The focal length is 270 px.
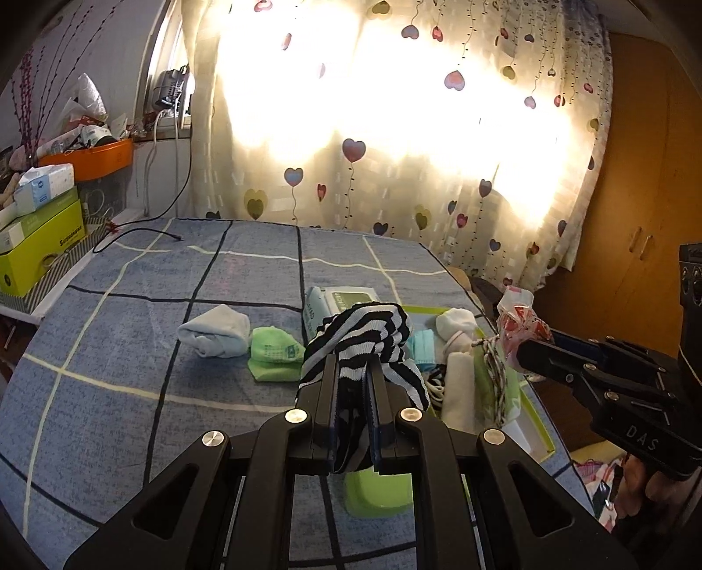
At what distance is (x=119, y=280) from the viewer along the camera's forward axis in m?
0.326

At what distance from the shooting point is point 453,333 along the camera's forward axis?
364 millimetres

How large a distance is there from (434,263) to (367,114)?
419 millimetres

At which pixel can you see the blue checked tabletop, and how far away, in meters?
(132, 315), 0.285 meters

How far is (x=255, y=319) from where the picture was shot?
0.346m

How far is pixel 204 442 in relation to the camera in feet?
0.203

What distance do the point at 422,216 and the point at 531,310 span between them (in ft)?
2.223

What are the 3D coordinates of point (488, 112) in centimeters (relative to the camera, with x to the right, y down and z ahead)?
(40.8, -53.1, 57.8)

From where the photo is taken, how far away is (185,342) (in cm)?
24.4

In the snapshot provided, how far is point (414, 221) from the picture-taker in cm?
78.2

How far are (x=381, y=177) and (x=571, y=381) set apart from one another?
0.665 m

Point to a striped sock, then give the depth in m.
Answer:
(364, 337), 0.116 m

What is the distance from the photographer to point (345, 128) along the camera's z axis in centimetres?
60.4

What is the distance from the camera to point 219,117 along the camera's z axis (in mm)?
473

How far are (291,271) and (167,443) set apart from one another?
34.6cm

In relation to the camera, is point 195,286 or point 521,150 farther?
point 521,150

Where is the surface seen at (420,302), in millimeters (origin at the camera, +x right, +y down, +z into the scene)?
(130, 14, 475)

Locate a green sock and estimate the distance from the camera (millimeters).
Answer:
[274,353], 295 millimeters

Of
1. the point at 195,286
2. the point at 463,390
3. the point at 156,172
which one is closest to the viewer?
the point at 463,390

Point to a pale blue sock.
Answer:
(215, 336)

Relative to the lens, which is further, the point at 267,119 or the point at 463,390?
the point at 267,119
